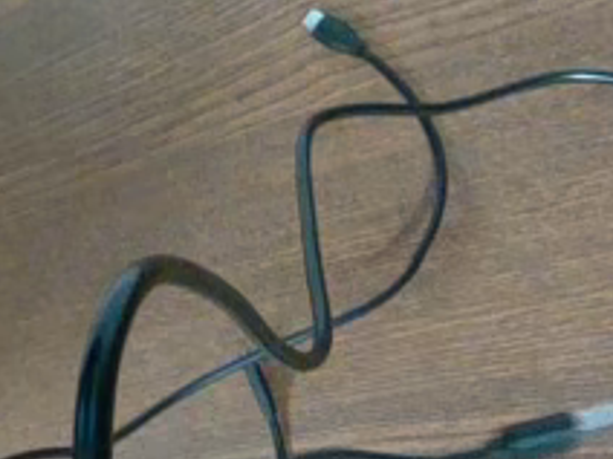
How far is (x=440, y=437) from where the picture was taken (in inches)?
13.45

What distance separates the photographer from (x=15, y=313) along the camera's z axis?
17.28 inches

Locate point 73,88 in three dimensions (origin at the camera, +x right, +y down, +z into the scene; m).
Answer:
(-0.111, -0.068, 0.440)

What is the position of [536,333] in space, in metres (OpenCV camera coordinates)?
(0.074, 0.035, 0.332)

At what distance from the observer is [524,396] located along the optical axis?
0.331 m

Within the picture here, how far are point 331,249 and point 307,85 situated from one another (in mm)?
67

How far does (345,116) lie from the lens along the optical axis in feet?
1.225

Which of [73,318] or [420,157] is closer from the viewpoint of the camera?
[420,157]

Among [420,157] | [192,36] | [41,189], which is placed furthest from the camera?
[41,189]

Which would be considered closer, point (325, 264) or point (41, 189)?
point (325, 264)

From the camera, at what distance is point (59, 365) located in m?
0.424

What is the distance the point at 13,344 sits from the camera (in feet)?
1.436

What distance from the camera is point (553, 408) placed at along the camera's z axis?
1.072 feet

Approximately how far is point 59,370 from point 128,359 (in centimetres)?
4.1

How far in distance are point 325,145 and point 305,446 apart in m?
0.116

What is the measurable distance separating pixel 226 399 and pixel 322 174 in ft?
0.322

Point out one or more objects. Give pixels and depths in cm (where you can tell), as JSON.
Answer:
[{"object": "pale-tipped plug", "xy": [562, 431], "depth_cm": 32.4}, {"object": "thicker black cable", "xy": [99, 385]}, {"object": "small plug", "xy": [322, 30], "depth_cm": 38.2}]

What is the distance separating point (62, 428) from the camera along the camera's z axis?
16.46 inches
